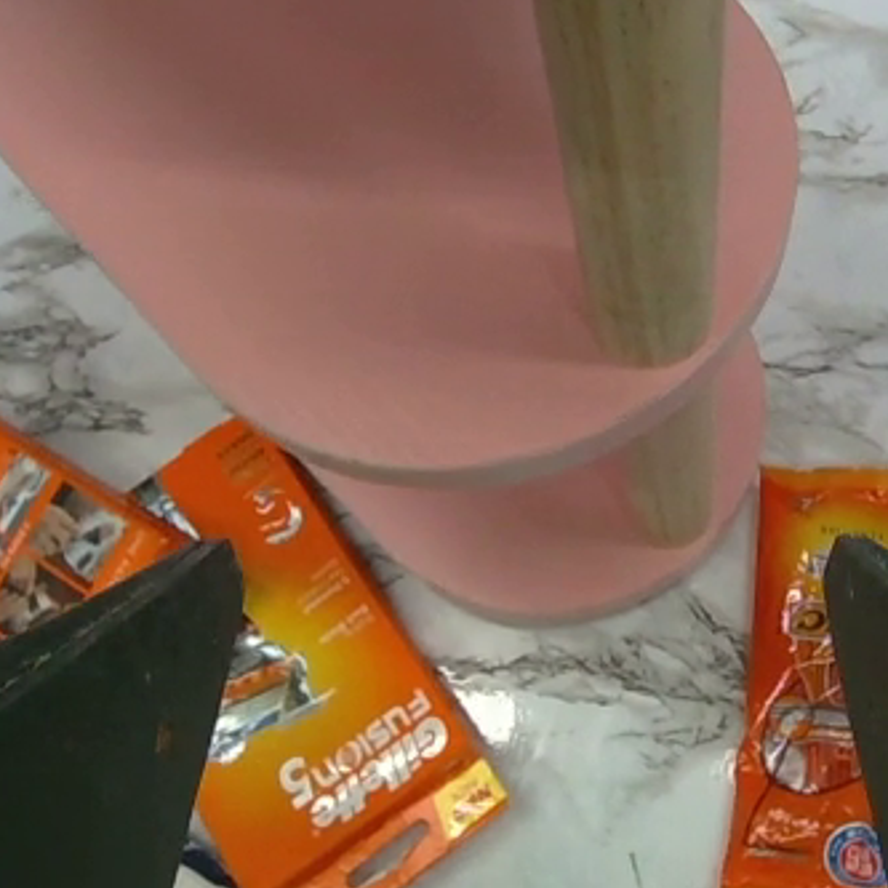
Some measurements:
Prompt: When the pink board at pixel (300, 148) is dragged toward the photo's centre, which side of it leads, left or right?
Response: right

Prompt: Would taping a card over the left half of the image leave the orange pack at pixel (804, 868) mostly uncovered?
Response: yes

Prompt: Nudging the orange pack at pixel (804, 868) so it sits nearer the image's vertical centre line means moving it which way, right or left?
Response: left

